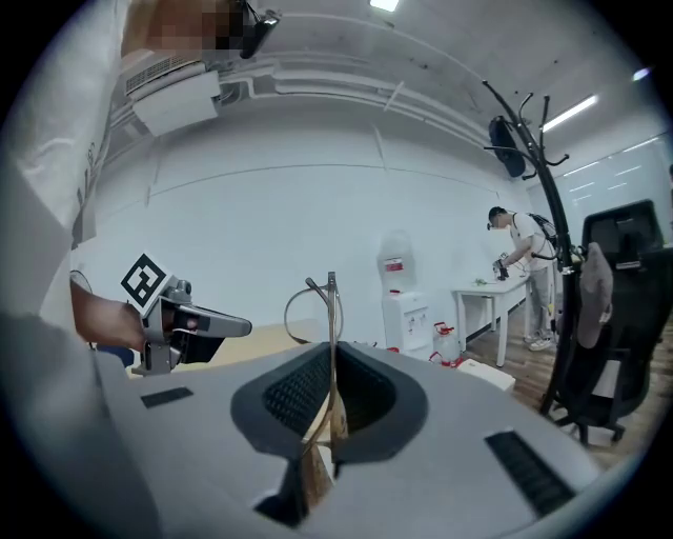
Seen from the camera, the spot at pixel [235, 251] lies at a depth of 1.2 m.
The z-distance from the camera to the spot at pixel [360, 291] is 1.3 m.
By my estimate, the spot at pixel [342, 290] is 1.3 m from the camera.
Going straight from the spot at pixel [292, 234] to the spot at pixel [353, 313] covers 0.8 m.
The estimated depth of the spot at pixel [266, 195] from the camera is 1.3 m.
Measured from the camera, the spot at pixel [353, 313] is 1.3 m away.
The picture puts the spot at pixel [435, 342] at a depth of 1.1 m.
